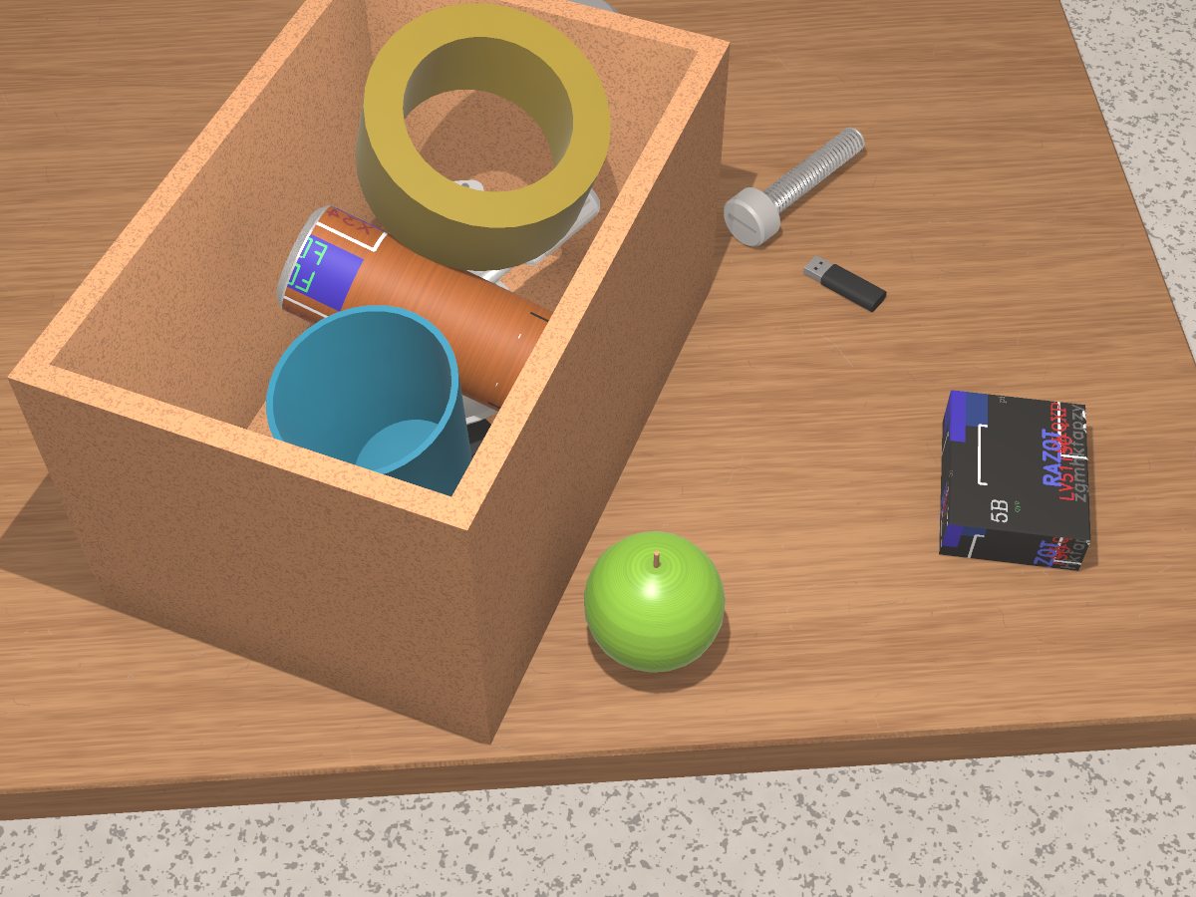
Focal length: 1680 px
Input: Depth to the can at column 409, row 280, please.
Output: 75.7 centimetres.
Input: Please determine how far apart the bolt at column 766, row 205 and the can at column 409, row 280 are.
Output: 25.2 centimetres.
Input: Quick sanity check: the cup at column 375, row 397 more than 30 centimetres out from the camera?
Output: Yes.
Input: which is nearer, the bolt at column 766, row 205 or pixel column 1083, row 513
Output: Pixel column 1083, row 513.
Input: Give me the range from the camera to the box at column 1015, row 480.
Output: 81.3 centimetres.
Input: Compare the depth of pixel column 107, row 682 and pixel column 889, row 336; which is closer to the camera?
Output: Pixel column 107, row 682.
Input: Work out how far pixel column 414, row 96 is from the camera's viewpoint.
Output: 77.4 centimetres.
